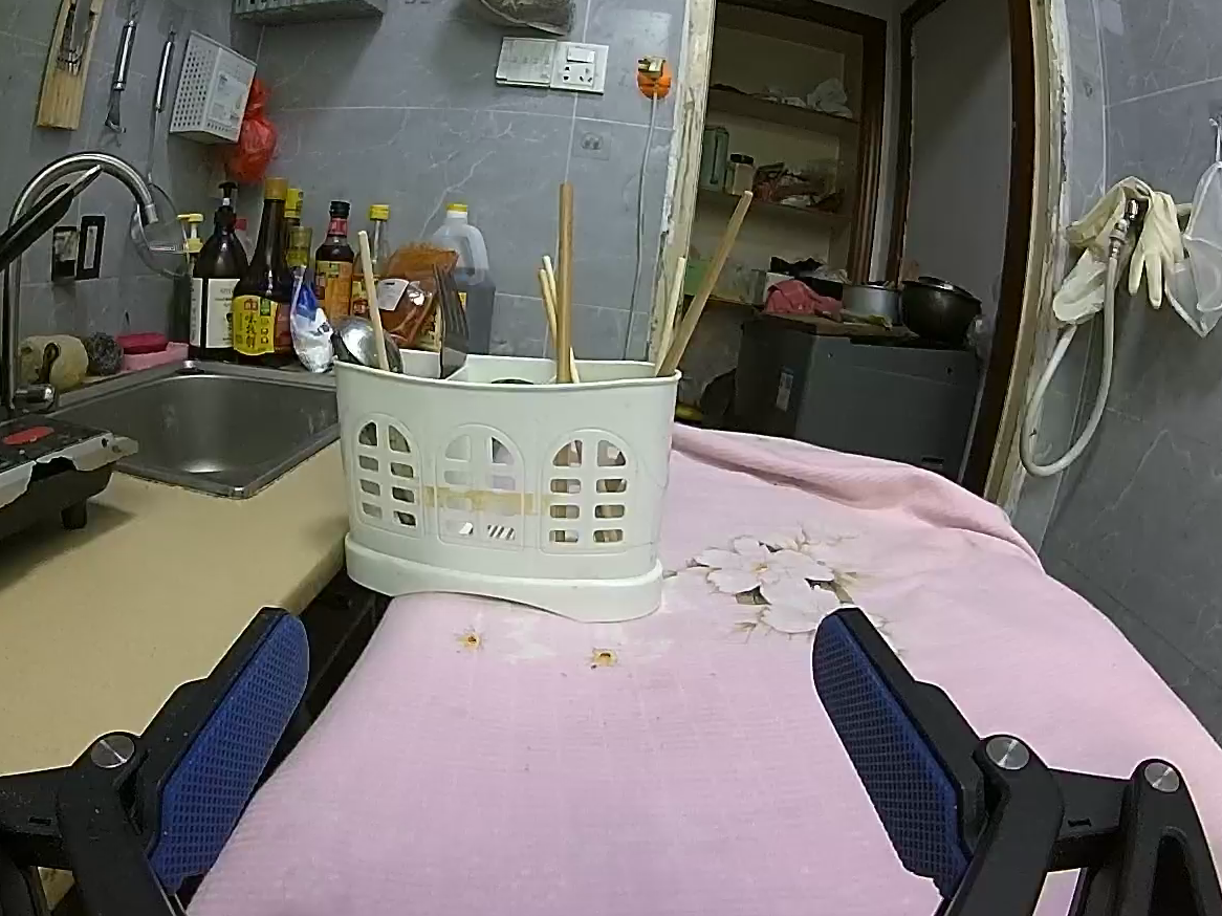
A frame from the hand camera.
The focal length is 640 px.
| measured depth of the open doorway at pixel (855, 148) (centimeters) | 199.2 |
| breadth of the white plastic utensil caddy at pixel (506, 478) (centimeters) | 17.2 |
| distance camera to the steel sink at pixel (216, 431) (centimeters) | 78.8 |
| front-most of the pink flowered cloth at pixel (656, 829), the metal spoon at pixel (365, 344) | pink flowered cloth |
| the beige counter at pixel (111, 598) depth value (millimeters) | 257 |
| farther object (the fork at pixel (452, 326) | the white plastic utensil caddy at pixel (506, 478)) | fork |
